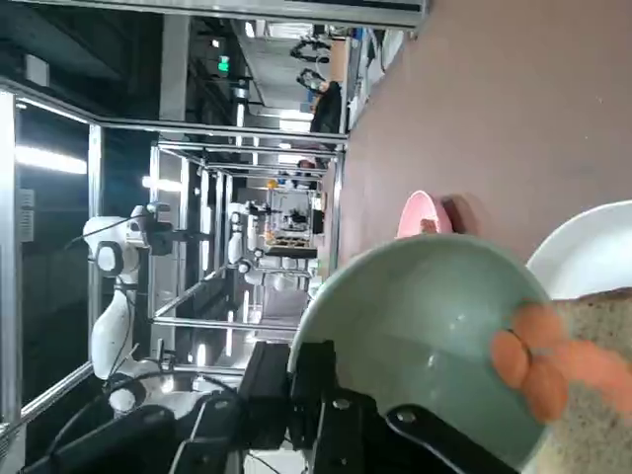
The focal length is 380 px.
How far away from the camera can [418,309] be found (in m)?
0.173

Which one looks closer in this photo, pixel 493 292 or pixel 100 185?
pixel 493 292

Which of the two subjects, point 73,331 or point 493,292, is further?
point 73,331

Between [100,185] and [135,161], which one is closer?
[100,185]

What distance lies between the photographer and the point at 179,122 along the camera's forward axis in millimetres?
1757

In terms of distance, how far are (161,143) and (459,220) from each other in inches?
107.22

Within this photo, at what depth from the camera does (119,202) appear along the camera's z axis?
169.64 inches

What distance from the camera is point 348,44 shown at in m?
2.283

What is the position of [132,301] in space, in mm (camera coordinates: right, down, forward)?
(-594, 194, 1213)

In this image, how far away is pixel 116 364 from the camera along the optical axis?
1123 mm

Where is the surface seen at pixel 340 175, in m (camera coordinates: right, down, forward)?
(0.128, -0.399, 2.321)

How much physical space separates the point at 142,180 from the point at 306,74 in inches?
96.94

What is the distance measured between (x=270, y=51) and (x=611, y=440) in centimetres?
581.4

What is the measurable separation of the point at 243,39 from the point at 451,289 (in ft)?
19.173

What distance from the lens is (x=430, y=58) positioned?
54.8 cm

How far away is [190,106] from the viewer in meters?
5.284

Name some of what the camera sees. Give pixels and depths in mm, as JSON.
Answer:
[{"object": "green bowl", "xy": [424, 337], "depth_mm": 177}, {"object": "brown table", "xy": [493, 110], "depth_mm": 347}]

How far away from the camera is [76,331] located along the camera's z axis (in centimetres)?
377.3
